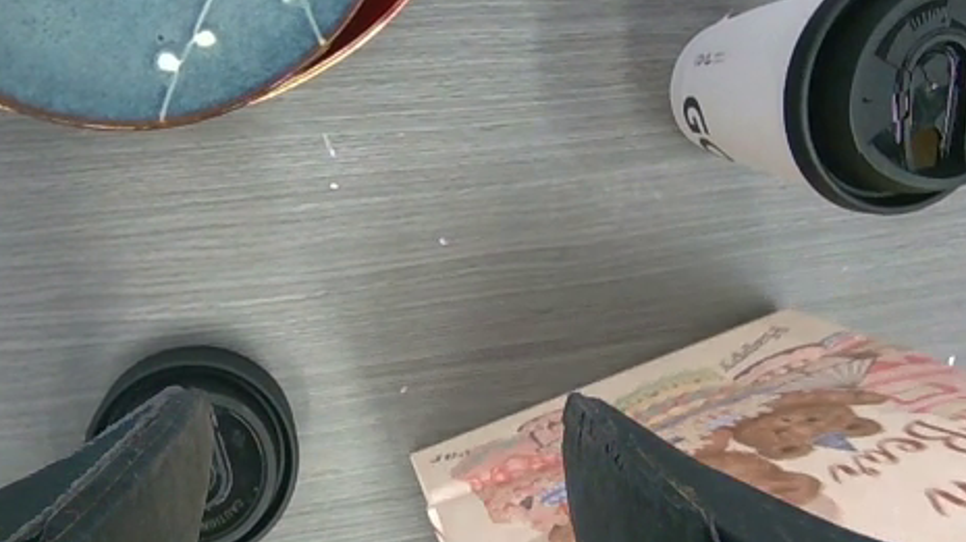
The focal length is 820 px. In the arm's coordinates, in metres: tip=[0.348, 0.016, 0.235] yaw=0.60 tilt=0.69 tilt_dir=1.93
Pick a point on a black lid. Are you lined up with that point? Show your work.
Black lid: at (915, 59)
Where the gripper would land if lowered straight down: (291, 241)
Error right in the image: about 0.194 m
Error up in the image: about 0.073 m
Image right, in the arm's axes = (cos(yaw), sin(yaw)) = (cos(0.60), sin(0.60)) = (0.825, 0.565)
Image up, in the arm's axes = (-sin(yaw), cos(yaw)) = (-0.565, 0.825)
Move = error right * image right + error up * image up = 0.194 * (0.825, 0.565) + 0.073 * (-0.565, 0.825) = (0.119, 0.170) m
Target = tip + move = (0.348, 0.016) + (0.119, 0.170) = (0.467, 0.186) m
Length of the move = sqrt(0.119^2 + 0.170^2) = 0.208 m
Lined up (within 0.02 m)? 0.208 >= 0.02, so no
